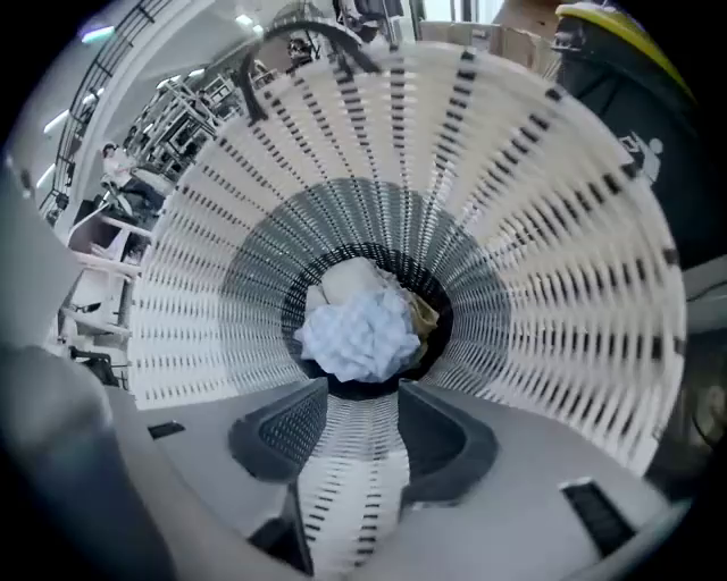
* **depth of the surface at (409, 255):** 29.9 cm
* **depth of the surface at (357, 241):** 33.0 cm
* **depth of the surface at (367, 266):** 35.4 cm
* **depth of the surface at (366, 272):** 34.9 cm
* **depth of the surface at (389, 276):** 37.0 cm
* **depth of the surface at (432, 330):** 33.8 cm
